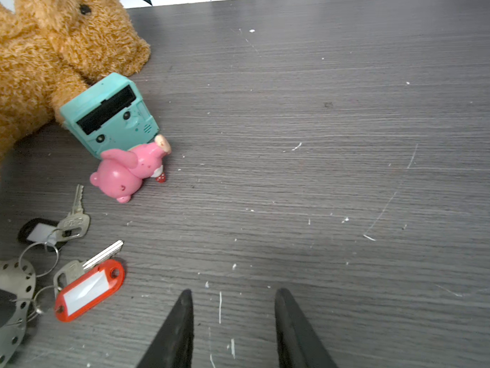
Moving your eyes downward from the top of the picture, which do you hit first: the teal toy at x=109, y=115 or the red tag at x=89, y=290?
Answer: the teal toy
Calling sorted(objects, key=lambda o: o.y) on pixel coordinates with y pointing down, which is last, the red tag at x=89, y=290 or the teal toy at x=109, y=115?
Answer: the red tag
